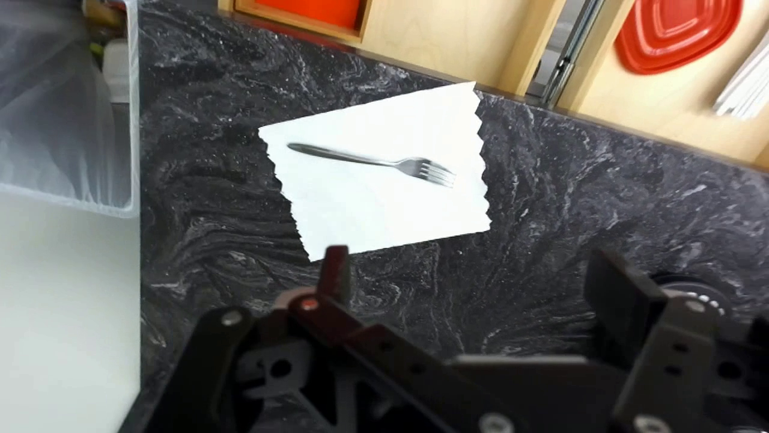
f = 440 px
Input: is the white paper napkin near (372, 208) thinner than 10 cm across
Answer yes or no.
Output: no
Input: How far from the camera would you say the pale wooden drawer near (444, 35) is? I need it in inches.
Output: It's 23.5 in away.
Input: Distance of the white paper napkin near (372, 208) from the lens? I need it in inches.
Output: Close to 21.9 in.
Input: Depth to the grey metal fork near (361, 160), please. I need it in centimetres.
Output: I'd say 52.1 cm.
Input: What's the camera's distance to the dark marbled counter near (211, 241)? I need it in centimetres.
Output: 57.9 cm, roughly.
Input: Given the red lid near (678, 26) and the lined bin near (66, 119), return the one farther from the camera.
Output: The lined bin lies farther out.
